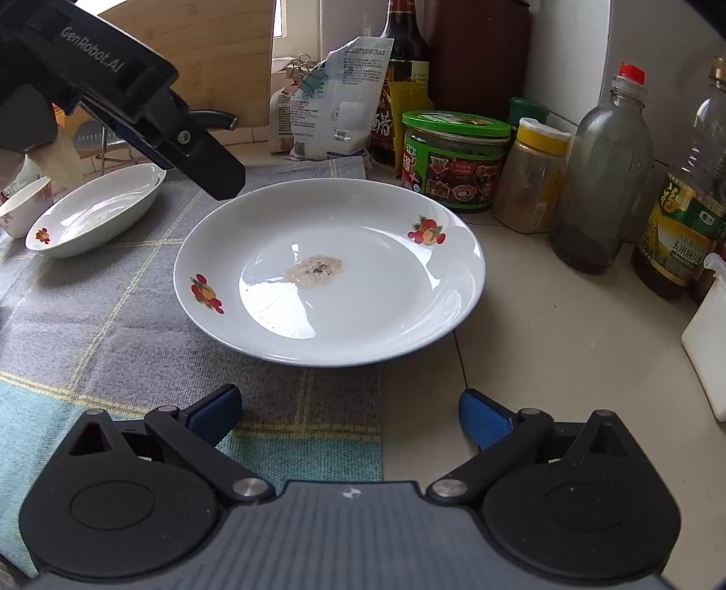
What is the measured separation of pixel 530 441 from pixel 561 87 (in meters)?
0.342

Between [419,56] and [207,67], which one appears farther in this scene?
[207,67]

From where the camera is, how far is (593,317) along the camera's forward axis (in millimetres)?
196

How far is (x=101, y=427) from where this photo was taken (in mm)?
68

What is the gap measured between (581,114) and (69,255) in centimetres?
48.6

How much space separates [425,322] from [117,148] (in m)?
0.472

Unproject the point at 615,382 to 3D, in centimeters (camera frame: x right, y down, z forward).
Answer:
(16.1, 4.2, 15.7)

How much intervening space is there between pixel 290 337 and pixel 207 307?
0.047 meters

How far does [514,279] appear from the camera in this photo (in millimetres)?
223

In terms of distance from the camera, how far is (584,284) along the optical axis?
22.2 cm

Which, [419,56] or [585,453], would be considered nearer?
[585,453]

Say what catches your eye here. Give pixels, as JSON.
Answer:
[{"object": "small white bowl", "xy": [23, 207]}]

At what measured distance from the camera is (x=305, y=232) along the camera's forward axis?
0.246 metres

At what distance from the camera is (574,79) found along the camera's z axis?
0.206 metres

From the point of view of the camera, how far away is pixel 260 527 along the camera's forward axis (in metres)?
0.045

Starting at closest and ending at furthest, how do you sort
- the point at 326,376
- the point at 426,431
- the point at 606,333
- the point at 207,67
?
the point at 426,431 → the point at 326,376 → the point at 606,333 → the point at 207,67

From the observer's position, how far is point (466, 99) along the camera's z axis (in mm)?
311

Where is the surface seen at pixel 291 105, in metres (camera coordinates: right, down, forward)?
(-0.070, -0.246, 0.344)
